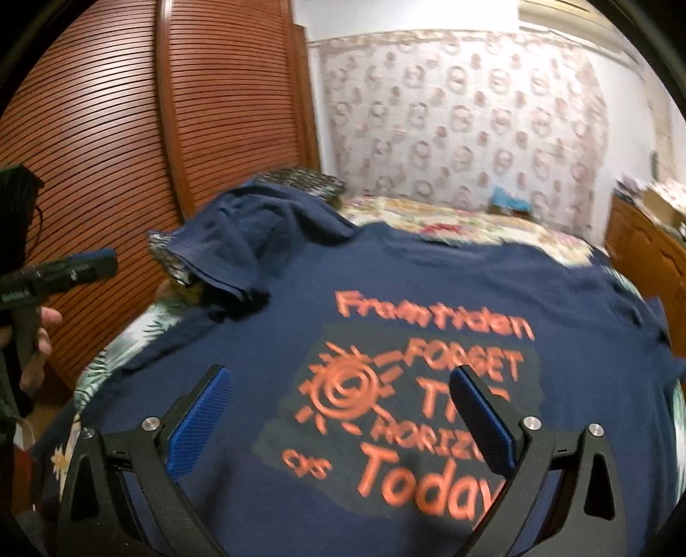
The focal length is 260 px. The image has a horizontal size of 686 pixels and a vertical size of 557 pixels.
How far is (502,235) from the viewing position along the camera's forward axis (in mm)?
1035

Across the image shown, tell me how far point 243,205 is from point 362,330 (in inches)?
11.49

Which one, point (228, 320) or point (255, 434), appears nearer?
point (255, 434)

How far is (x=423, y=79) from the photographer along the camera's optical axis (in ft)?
4.90

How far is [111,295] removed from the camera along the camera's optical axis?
0.65 metres

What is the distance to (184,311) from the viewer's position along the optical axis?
352 mm

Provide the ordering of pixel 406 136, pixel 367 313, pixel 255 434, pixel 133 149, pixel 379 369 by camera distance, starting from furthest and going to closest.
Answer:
pixel 406 136 → pixel 133 149 → pixel 367 313 → pixel 379 369 → pixel 255 434

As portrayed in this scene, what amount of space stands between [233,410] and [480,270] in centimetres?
34.3

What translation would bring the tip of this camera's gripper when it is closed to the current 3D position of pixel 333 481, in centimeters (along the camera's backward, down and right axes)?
(-2.6, 9.3, -0.8)

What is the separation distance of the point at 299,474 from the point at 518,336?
0.790 feet

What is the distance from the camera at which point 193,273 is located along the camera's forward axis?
1.082 feet

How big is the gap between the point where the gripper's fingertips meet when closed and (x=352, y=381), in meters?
0.11

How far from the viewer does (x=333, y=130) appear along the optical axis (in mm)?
2085

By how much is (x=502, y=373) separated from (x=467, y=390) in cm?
14.9

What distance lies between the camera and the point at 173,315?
0.35 m

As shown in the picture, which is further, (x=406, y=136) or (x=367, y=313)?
(x=406, y=136)

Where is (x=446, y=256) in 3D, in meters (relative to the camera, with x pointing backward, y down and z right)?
(-0.389, -0.057, 0.155)

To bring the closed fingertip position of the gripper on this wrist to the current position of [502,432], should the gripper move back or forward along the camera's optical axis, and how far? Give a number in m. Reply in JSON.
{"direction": "back", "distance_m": 0.062}

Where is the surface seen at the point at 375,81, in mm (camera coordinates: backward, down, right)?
(-1665, -1690, 258)

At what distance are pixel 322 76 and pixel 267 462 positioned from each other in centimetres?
263.4

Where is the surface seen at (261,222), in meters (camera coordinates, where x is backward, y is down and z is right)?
(-0.389, -0.107, -0.124)

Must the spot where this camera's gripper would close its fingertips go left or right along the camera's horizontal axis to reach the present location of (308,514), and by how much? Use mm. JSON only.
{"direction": "left", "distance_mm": 24}

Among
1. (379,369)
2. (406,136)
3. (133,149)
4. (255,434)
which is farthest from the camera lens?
(406,136)

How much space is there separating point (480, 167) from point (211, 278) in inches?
78.99

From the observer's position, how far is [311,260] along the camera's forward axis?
15.95 inches

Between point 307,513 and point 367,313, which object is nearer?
point 307,513

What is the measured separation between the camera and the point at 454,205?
192.4cm
